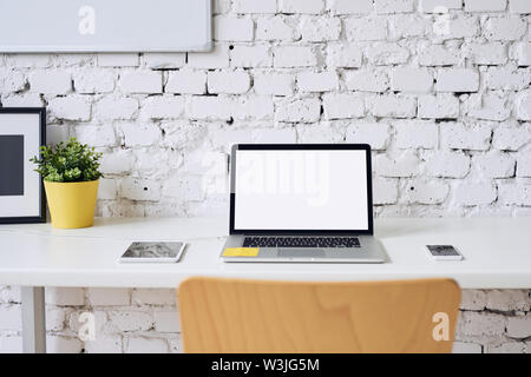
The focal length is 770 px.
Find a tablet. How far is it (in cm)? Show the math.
Pixel: (153, 252)
Edge pixels: (120, 257), (183, 250)
Size in the image = sqrt((183 - 120)**2 + (257 - 250)**2) = 63 px
Real size ~ 14.4 cm
Depth = focal length * real size / size in the image = 770 * 14.4 / 63 = 176.0 cm
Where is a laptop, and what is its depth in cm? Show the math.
Pixel: (301, 204)
Edge pixels: (230, 199), (372, 209)
Size in the image = sqrt((372 - 230)**2 + (209 - 199)**2) = 142 px
Real size ~ 35.6 cm
Depth = focal length * real size / size in the image = 770 * 35.6 / 142 = 193.0 cm
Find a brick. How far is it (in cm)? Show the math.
Pixel: (465, 136)
Edge pixels: (440, 133), (490, 138)
Size in the image = sqrt((490 - 440)**2 + (138 - 133)**2) = 50 px
Real size ~ 13.5 cm
Depth = focal length * real size / size in the image = 770 * 13.5 / 50 = 207.9 cm
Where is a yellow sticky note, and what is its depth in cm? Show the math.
Pixel: (241, 252)
Edge pixels: (223, 252), (257, 251)
Size in the image = sqrt((257 - 223)**2 + (252 - 251)**2) = 34 px
Real size ~ 7.8 cm
Depth = focal length * real size / size in the image = 770 * 7.8 / 34 = 176.6 cm
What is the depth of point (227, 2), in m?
2.07
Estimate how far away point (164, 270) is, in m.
1.67
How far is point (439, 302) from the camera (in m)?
1.30
